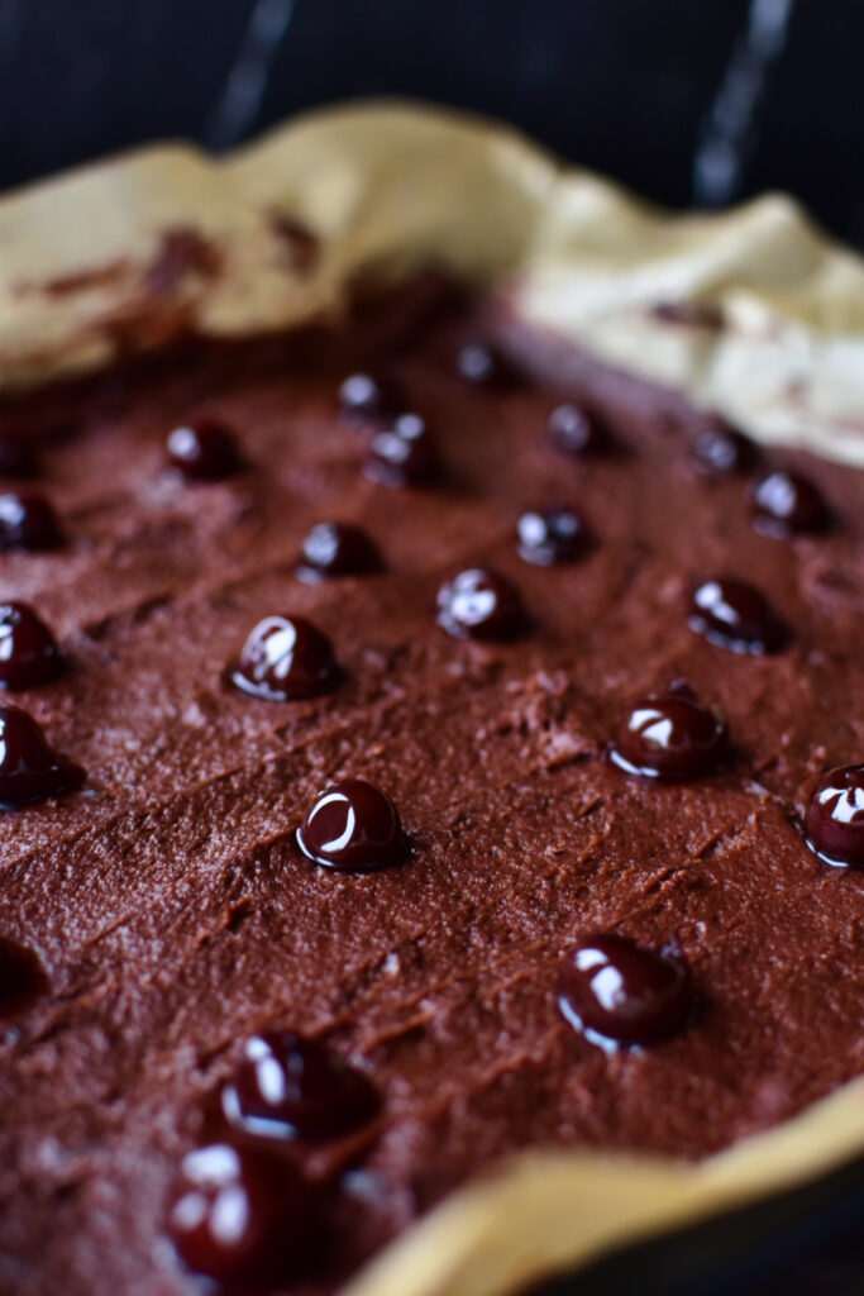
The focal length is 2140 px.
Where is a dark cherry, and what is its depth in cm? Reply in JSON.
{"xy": [297, 1090], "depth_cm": 28.2}
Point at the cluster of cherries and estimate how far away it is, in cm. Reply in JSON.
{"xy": [259, 1166], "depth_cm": 26.9}
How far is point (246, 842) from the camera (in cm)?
33.4
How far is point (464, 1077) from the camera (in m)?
0.294
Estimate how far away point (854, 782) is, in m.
0.339
